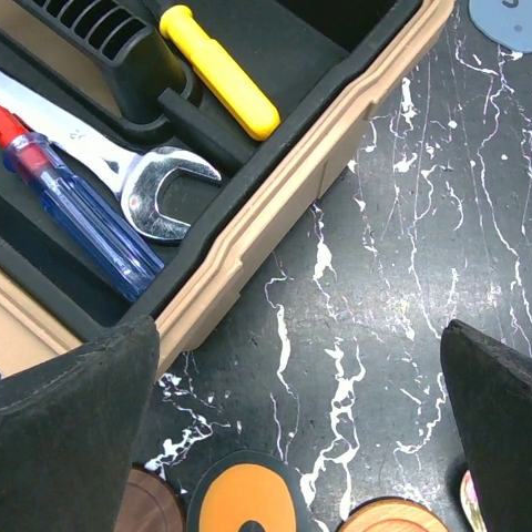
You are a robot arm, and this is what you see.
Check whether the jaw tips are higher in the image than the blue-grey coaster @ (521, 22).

Nope

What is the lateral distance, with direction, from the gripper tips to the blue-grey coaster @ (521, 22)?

18.6 centimetres right

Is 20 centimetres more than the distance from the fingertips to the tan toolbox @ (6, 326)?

Yep

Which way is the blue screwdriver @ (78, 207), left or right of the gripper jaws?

Left

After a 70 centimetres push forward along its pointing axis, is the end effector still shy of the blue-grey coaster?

Nope

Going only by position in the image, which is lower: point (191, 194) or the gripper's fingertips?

The gripper's fingertips

